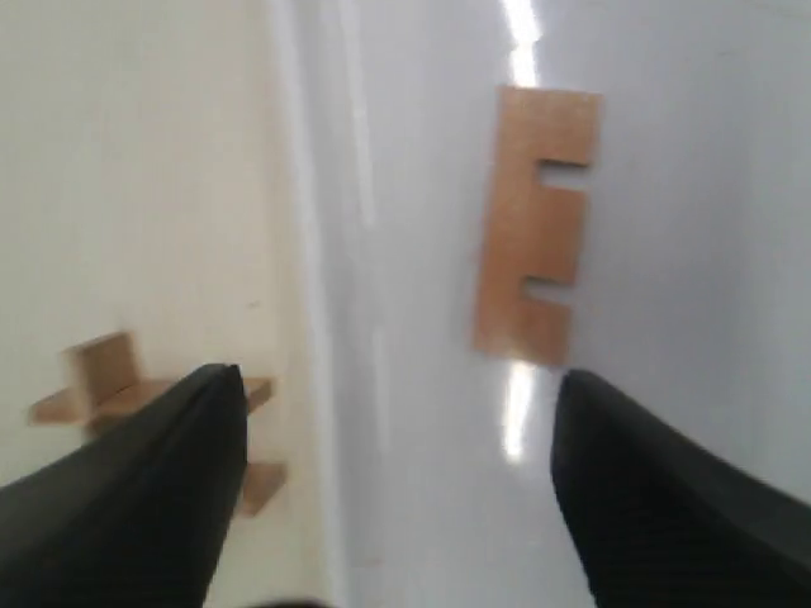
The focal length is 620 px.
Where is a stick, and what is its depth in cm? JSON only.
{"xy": [535, 224], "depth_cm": 17.1}
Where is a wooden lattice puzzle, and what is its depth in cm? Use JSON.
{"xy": [112, 381], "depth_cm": 21.1}
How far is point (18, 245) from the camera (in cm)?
22.5
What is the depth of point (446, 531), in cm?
19.8
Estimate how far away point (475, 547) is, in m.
0.196
